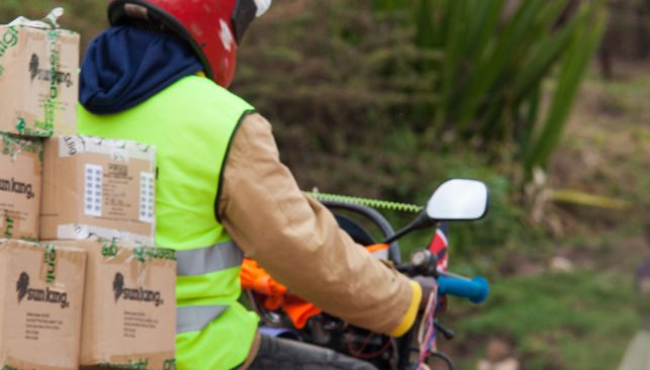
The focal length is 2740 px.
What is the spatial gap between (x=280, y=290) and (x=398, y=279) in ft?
2.24

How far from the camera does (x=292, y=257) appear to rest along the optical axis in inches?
264

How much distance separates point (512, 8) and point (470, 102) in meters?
6.03

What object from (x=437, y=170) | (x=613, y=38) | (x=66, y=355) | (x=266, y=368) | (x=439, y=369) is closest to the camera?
(x=66, y=355)

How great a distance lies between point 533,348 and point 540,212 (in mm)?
4315

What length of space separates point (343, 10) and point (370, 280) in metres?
12.9

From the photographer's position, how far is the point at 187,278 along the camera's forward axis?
6.69 meters

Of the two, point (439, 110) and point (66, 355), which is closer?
point (66, 355)

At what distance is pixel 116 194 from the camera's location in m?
6.23

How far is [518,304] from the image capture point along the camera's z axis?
1934 cm

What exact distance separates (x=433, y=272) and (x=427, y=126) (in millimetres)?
14034

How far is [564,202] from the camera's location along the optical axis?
77.1 ft

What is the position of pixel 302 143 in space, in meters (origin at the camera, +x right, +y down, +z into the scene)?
(-0.16, -0.30, 19.47)

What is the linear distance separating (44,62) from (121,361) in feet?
2.31

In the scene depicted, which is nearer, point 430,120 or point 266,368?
point 266,368

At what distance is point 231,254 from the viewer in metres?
6.85

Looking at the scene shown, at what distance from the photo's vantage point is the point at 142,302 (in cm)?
617

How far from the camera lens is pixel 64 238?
6.15 m

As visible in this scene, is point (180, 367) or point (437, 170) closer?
point (180, 367)

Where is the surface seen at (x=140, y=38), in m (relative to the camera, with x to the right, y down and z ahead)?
(-0.47, -0.37, 6.98)

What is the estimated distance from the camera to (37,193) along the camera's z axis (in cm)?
611

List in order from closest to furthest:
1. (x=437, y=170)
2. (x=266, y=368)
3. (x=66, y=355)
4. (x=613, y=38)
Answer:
(x=66, y=355) < (x=266, y=368) < (x=437, y=170) < (x=613, y=38)

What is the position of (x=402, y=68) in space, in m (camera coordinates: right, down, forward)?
(0.58, -0.87, 20.41)
